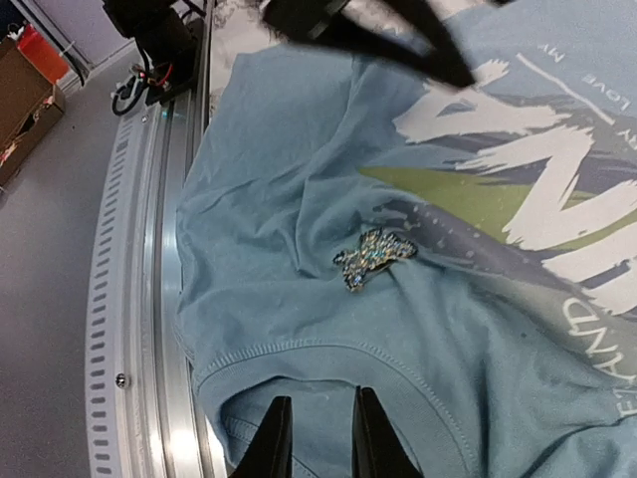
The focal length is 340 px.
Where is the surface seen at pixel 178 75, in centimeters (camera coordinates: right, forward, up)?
(-15.6, 35.5, 19.0)

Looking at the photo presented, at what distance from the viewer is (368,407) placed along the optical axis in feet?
0.267

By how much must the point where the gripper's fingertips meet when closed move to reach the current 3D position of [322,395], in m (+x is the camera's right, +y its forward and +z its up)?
(0.005, 0.062, -0.026)

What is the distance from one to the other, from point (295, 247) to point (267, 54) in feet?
0.748

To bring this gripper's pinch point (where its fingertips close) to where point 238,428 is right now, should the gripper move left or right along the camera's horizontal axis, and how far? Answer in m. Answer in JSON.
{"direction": "left", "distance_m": 0.039}

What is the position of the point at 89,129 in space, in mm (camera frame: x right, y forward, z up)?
(-313, 401, 150)

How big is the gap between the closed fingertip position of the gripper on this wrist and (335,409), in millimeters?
65

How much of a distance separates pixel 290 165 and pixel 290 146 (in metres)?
0.018

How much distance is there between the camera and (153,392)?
193 millimetres

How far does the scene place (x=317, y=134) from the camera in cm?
23.9

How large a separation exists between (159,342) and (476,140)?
247 millimetres

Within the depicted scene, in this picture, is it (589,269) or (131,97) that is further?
(131,97)

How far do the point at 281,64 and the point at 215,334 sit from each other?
249mm

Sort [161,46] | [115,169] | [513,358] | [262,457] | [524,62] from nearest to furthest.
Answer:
[262,457], [513,358], [524,62], [115,169], [161,46]

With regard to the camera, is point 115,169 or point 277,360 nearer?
point 277,360

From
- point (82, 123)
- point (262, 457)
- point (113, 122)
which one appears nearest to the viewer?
point (262, 457)

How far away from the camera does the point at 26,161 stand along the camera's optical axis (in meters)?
0.467

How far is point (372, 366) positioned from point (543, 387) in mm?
84

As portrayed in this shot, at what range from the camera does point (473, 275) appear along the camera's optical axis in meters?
0.147

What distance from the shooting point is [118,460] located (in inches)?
6.95

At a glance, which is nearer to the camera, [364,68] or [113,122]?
[364,68]

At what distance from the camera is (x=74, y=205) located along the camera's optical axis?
32.4 centimetres

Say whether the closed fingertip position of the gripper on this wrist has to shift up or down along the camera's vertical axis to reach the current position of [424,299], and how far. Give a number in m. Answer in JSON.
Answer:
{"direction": "up", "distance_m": 0.021}

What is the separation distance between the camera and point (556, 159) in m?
0.173

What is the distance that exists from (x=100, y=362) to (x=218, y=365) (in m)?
0.131

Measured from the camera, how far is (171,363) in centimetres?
19.9

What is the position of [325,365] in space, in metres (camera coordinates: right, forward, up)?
(0.008, 0.161, -0.064)
